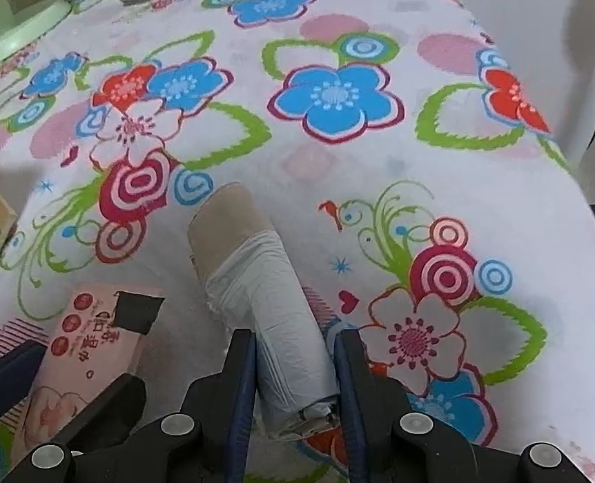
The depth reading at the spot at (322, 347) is 11.3 centimeters.
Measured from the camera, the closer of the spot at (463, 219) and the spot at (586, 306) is the spot at (586, 306).
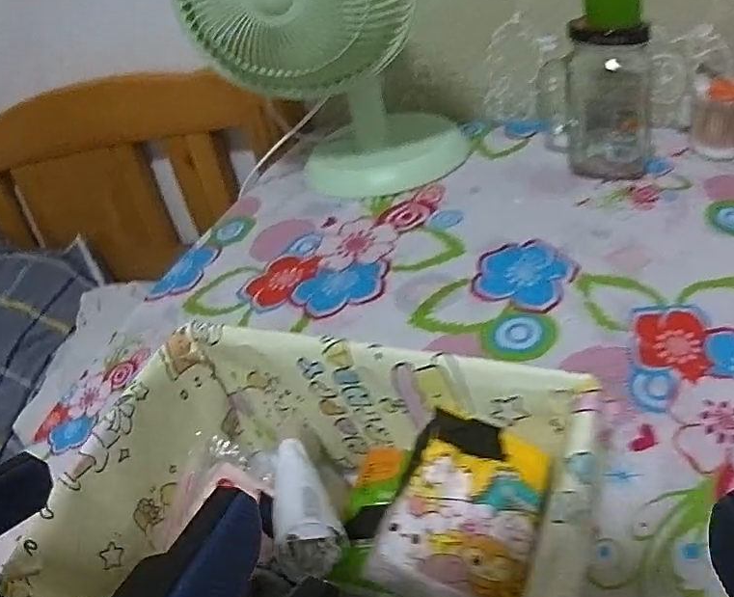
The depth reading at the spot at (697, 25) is 49.3 centimeters.
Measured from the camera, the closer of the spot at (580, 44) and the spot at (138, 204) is the spot at (580, 44).
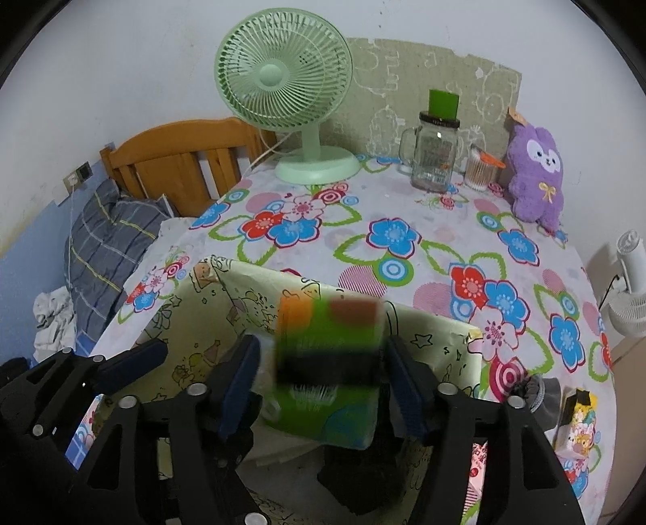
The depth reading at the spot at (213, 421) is 6.3 centimeters.
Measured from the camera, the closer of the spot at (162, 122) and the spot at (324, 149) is the spot at (324, 149).
